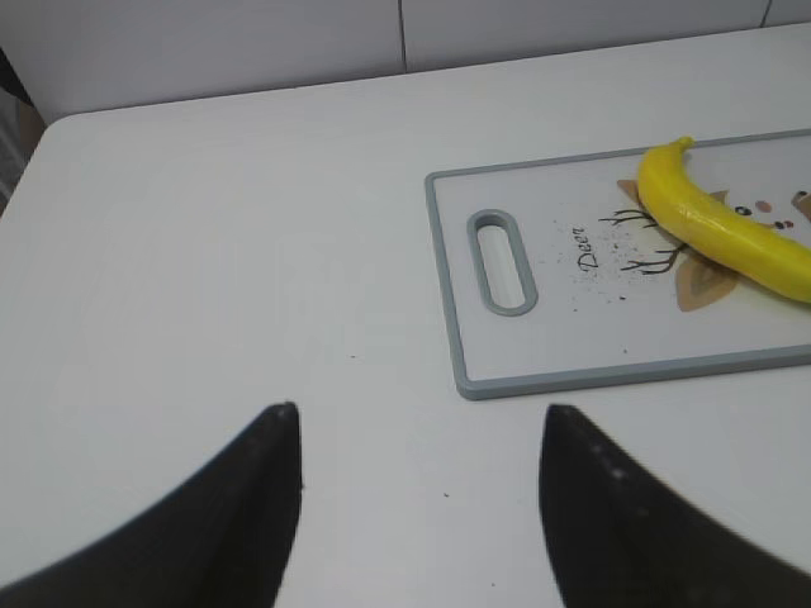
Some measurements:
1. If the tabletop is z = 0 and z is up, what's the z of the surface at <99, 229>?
About 0.000 m.
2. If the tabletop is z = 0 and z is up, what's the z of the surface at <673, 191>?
About 0.037 m.
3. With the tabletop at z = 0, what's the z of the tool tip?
About 0.235 m.
